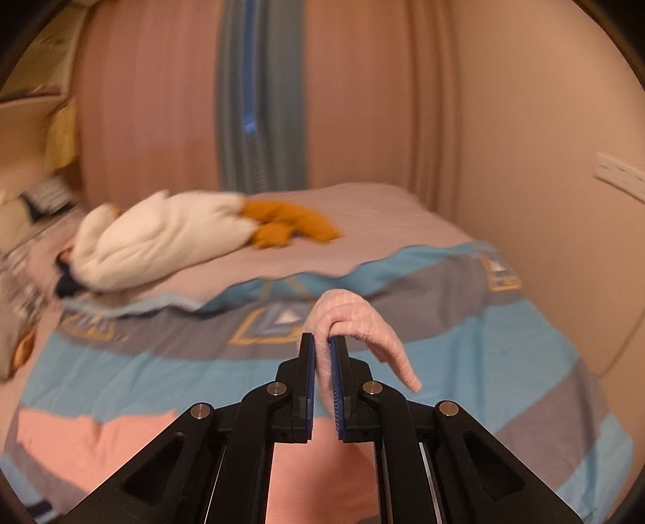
The camera sees the point at (256, 136) at a depth of 987 mm.
Seen from the camera, the point at (344, 192) lies at a depth of 1020 mm.
In this image, the depth of the point at (259, 294) is roughly 501 mm.
Along the camera's viewing axis, the point at (336, 173) is 1142 mm out.
Along the camera's viewing axis, the point at (363, 197) is 971 mm out.
Between the point at (286, 147) and the point at (482, 256), the lens is nearest to the point at (482, 256).
